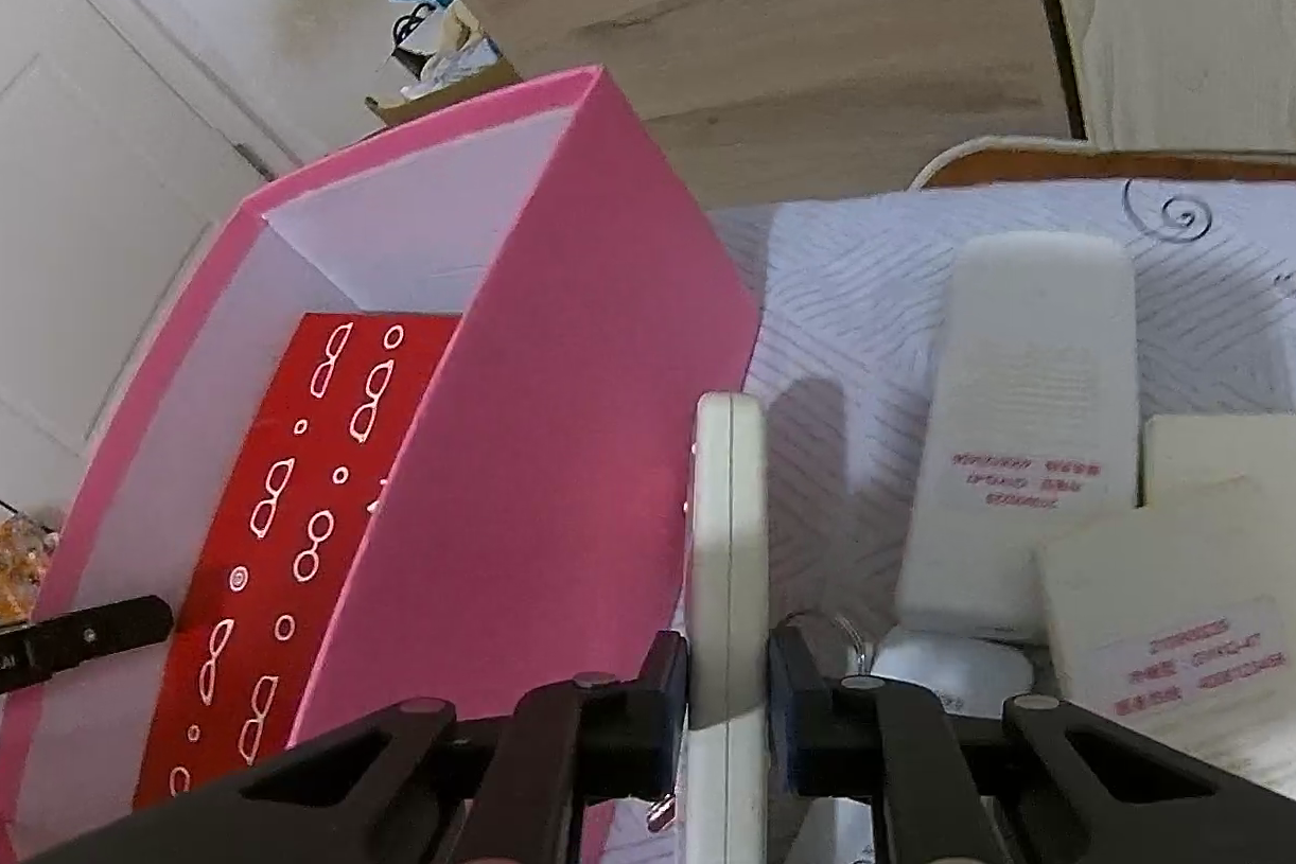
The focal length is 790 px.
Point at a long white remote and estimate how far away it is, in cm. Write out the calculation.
Position in the image: (727, 545)
Endpoints: (685, 632), (767, 632)
Span in pixels = 767 - 685 = 82 px
Real span ≈ 1.4 cm
Depth = focal length × real span / span in pixels = 790 × 1.4 / 82 = 13.5 cm
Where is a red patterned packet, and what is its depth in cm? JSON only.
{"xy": [299, 500], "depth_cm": 27.5}
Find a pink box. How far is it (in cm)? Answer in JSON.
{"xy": [565, 395], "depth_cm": 17.4}
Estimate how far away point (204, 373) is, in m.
0.28
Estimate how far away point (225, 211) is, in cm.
118.5
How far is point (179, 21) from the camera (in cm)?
100.7
